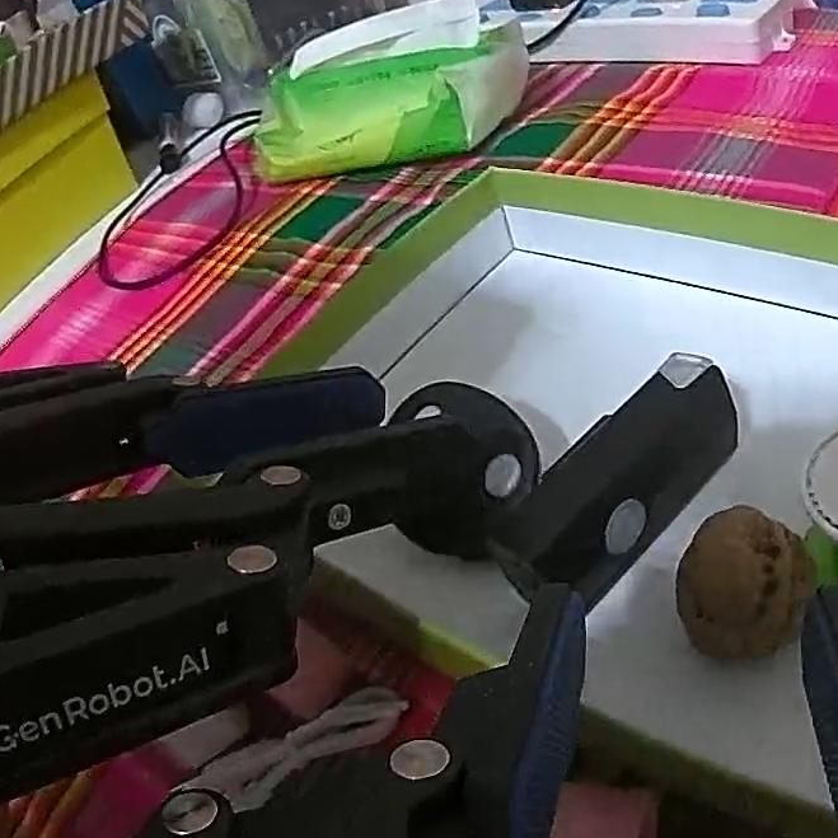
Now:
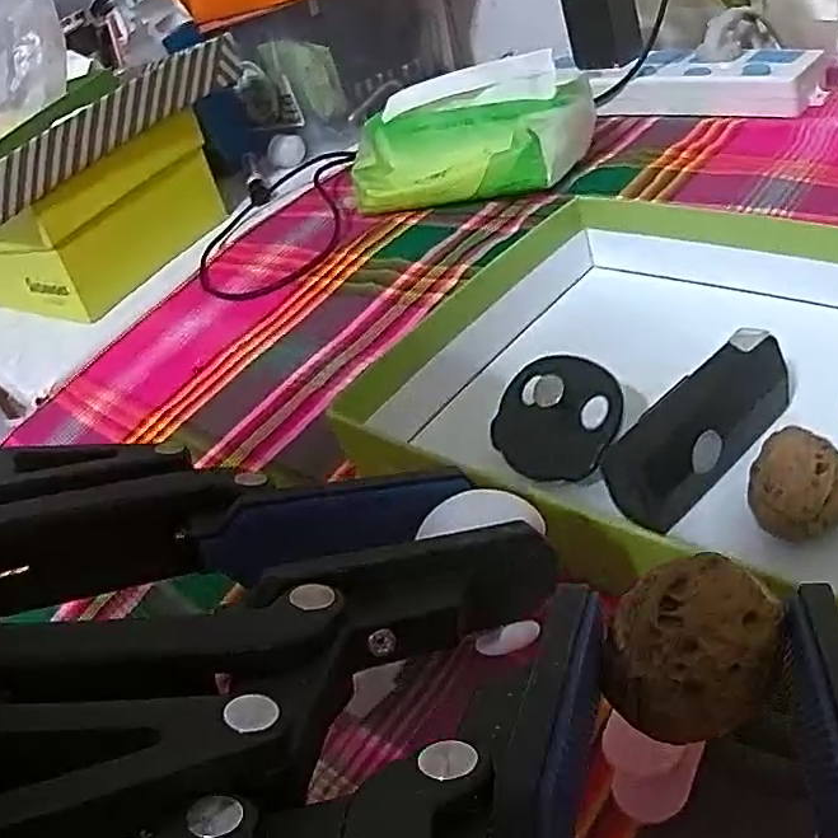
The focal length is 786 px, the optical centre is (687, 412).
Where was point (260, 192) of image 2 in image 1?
[170, 159]
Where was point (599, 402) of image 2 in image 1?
[507, 462]
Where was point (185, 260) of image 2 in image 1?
[88, 240]
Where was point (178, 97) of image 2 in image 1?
[79, 60]
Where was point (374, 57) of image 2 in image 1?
[298, 5]
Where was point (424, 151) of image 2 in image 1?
[333, 111]
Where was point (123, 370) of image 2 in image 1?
hidden
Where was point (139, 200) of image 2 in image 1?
[39, 177]
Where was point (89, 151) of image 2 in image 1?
out of view
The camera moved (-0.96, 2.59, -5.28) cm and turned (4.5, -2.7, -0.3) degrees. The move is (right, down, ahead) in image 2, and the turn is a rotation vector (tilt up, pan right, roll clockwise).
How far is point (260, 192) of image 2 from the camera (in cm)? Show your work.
Match in image 1: (170, 159)
Lens distortion: too large to triangulate
Estimated depth ≈ 50.5 cm
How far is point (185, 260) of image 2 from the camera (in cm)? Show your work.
Match in image 1: (88, 240)
Lens distortion: too large to triangulate
Estimated depth ≈ 45.9 cm
